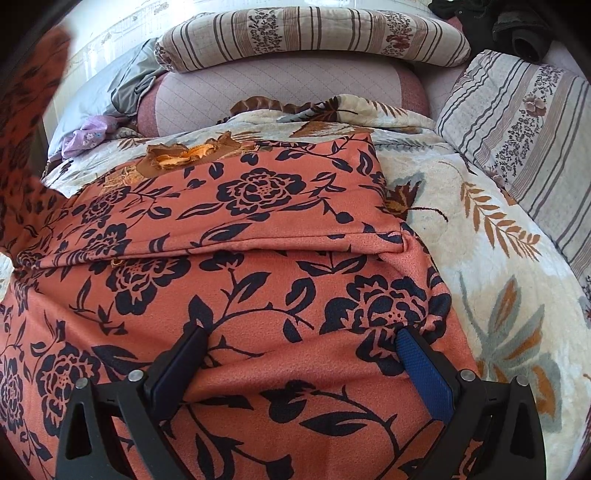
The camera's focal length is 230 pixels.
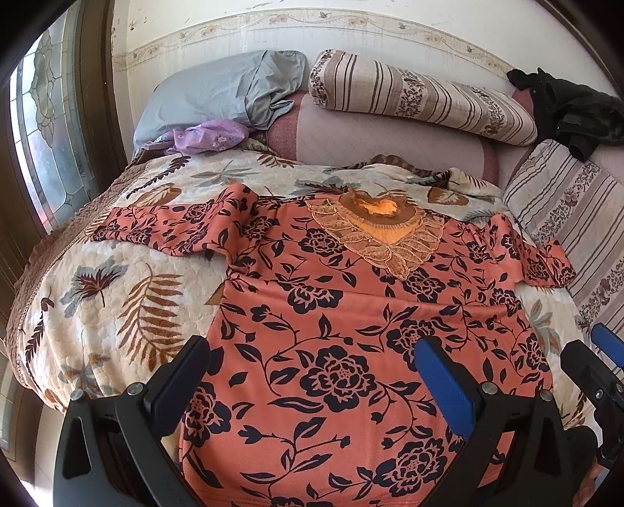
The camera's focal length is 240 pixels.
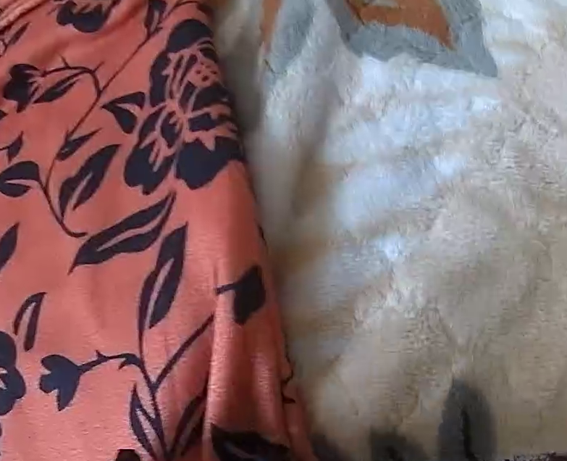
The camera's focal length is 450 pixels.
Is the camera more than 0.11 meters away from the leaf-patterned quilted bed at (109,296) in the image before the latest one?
yes
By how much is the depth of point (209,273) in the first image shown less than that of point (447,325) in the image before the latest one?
0.142 meters
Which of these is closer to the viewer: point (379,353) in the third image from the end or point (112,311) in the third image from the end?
point (379,353) in the third image from the end
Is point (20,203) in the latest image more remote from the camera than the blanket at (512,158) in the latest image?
yes
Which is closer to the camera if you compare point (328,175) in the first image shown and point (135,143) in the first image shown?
point (328,175) in the first image shown
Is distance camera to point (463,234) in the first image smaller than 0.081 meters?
no
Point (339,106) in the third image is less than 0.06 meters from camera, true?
no
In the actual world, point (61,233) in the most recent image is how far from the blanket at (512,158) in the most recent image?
0.145 meters
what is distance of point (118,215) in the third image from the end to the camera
0.169 meters
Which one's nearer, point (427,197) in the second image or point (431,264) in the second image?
point (431,264) in the second image
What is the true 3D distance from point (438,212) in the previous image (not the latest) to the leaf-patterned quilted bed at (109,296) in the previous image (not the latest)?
0.669 meters
